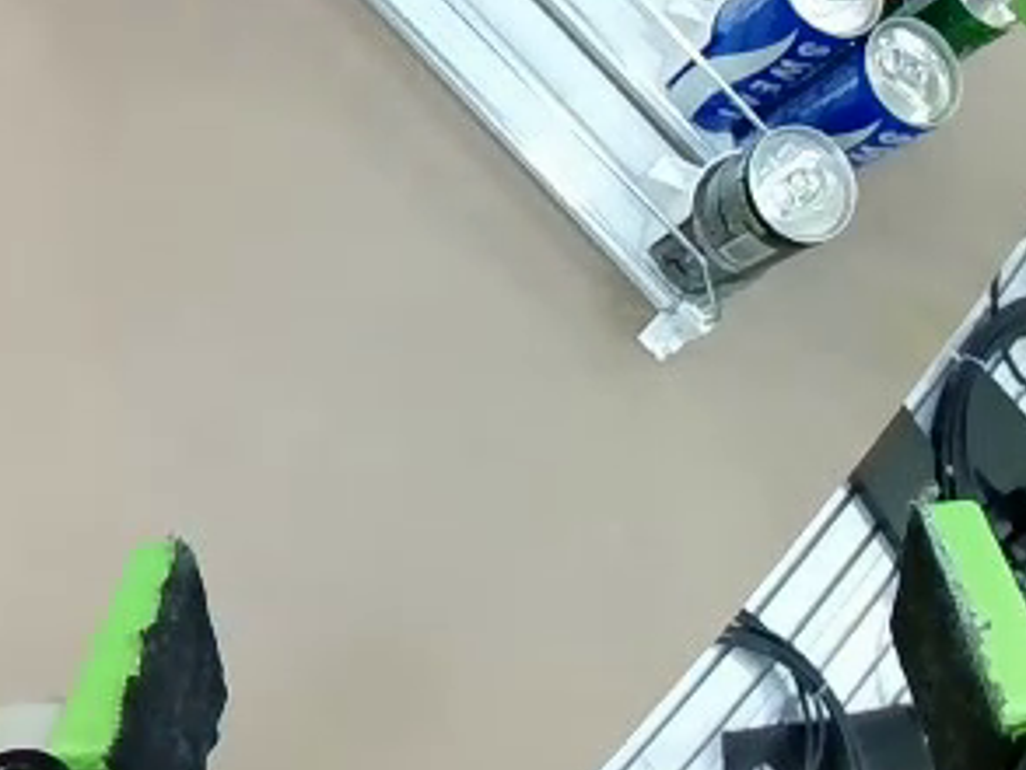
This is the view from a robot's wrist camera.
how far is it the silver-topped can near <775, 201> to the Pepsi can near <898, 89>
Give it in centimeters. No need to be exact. approx 8 cm
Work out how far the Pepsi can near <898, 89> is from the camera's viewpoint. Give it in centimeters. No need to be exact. Maybe 53 cm.
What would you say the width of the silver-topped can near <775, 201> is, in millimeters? About 50 mm across.
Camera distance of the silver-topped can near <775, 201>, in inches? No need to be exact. About 20 in from the camera.
